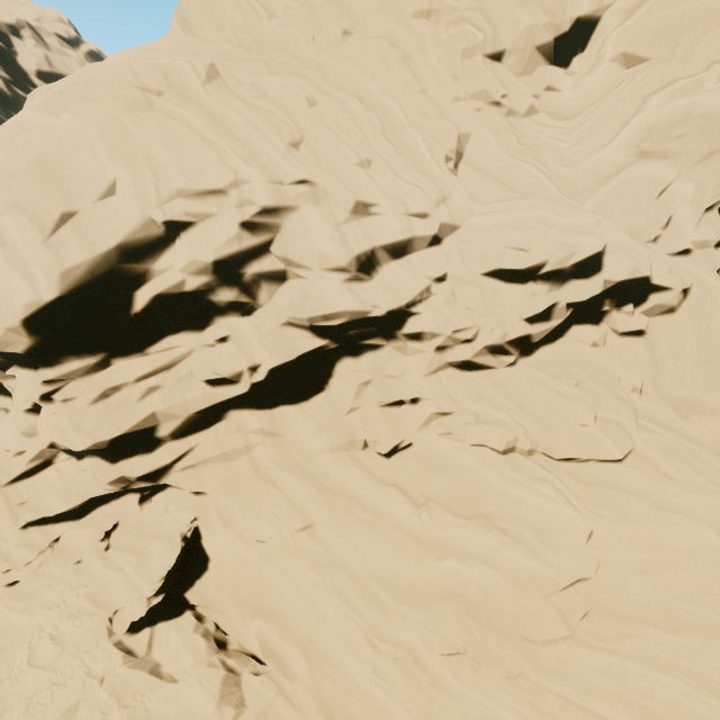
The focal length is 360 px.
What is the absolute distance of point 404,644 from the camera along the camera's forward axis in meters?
10.3

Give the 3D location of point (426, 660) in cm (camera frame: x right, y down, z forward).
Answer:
(191, 857, 1025)

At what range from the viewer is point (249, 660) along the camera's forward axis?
12.1 meters

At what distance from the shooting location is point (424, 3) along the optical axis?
16125mm

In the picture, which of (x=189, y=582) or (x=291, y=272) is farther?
(x=189, y=582)

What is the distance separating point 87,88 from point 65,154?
287 cm

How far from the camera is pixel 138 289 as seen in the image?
1093 centimetres

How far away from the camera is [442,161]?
47.3 ft

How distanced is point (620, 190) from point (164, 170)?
15583mm

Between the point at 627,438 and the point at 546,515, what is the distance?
13.9 feet

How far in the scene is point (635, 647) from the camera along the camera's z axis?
960 cm

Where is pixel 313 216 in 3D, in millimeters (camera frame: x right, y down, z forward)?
(-1429, -4389, 11016)

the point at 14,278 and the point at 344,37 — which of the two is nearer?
the point at 14,278

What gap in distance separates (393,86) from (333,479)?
16.0 m

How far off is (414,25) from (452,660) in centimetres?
2435

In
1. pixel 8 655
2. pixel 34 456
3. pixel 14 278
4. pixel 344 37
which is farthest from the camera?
pixel 344 37

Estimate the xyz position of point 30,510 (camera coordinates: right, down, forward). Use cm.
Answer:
(-1264, 577, 1383)

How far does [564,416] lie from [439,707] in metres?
9.62

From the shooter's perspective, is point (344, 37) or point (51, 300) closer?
point (51, 300)

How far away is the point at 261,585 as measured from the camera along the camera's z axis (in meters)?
12.0

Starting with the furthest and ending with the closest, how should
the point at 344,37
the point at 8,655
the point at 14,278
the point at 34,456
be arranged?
the point at 344,37 > the point at 34,456 > the point at 8,655 > the point at 14,278

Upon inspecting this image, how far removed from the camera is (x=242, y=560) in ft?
41.5

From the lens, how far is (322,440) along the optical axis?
13625mm
